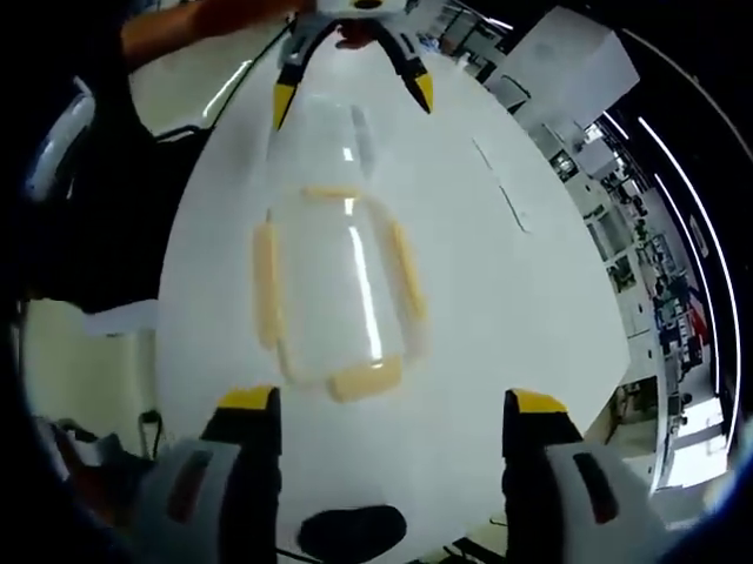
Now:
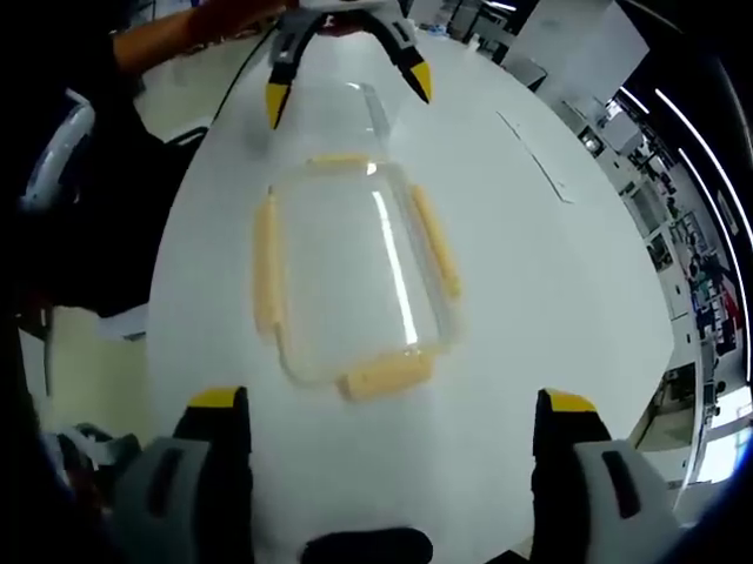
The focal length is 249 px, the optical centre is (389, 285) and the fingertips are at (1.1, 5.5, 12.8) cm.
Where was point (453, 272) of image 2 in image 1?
[421, 295]
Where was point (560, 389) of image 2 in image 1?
[528, 390]
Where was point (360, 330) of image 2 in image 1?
[344, 344]
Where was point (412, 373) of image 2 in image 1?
[387, 378]
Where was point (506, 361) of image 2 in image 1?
[462, 371]
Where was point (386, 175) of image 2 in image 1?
[367, 211]
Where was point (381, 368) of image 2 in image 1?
[362, 373]
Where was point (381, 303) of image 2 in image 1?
[358, 322]
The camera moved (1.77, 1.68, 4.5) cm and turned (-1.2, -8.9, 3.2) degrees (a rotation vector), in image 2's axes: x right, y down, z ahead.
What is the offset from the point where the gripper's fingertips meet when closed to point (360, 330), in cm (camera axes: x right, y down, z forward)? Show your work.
Match in image 1: (344, 344)
Lens distortion: small
With the camera's turn undone = (344, 344) rotated by (1.2, 8.9, -3.2) degrees = (386, 339)
Shift in x = 386 - 360 = 26 px
Pixels from centre = 386 - 389 = -3 px
Depth = (focal length * move right - pixels from centre * move ahead) / shift = (249 * 1.77 - (-3) * 4.5) / 26 = (440.73 - (-13.5)) / 26 = 454.23 / 26 = 17.5 cm
Right of the camera = (x - centre x) * depth / focal length = (360 - 389) * 17.5 / 249 = -2.0 cm
Down from the camera = (y - centre y) * depth / focal length = (330 - 285) * 17.5 / 249 = 3.2 cm
Offset = (right, down, depth) - fingertips = (-2.0, 3.2, 17.5) - (1.1, 5.5, 12.8) = (-3.1, -2.3, 4.7) cm
Would the fingertips close on that exact spot? no
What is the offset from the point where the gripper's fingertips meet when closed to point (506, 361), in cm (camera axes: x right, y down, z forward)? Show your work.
Match in image 1: (462, 371)
Lens distortion: too large to triangulate
Estimated depth ≈ 20.0 cm
Right of the camera ≈ 10.6 cm
Down from the camera ≈ 6.9 cm
Offset = (right, down, depth) - fingertips = (10.6, 6.9, 20.0) - (1.1, 5.5, 12.8) = (9.5, 1.4, 7.2) cm
Would the fingertips close on that exact spot? no
